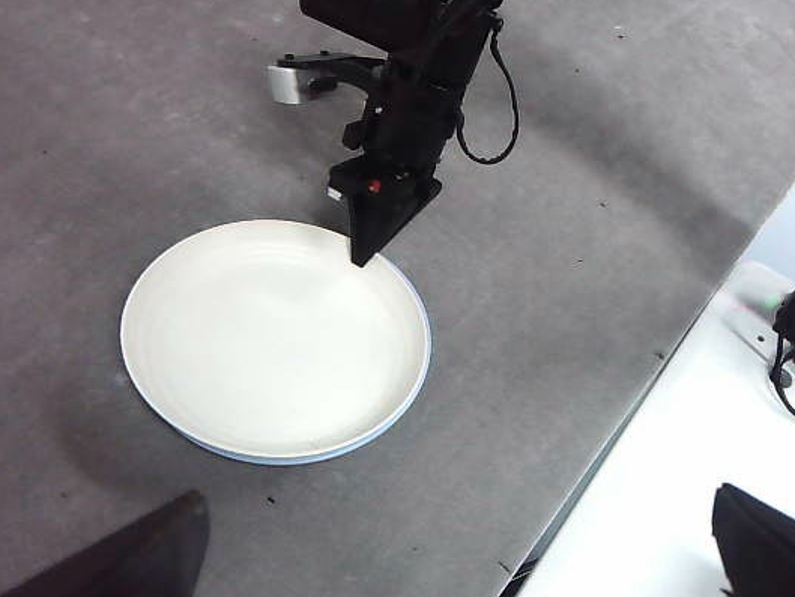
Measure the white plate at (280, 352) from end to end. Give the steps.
Actual size: about 21.1 cm
Edge pixels: (125, 305), (422, 379)
Apparent size = sqrt((422 - 125)^2 + (379 - 305)^2) = 306 px
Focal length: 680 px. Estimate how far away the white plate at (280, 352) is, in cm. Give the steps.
Distance = focal length * actual size / apparent size = 680 * 21.1 / 306 = 46.9 cm
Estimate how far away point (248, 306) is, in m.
0.513
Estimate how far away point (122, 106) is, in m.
0.597
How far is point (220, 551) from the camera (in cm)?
42.3
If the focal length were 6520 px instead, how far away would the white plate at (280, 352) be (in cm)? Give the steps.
Distance = focal length * actual size / apparent size = 6520 * 21.1 / 306 = 449.6 cm
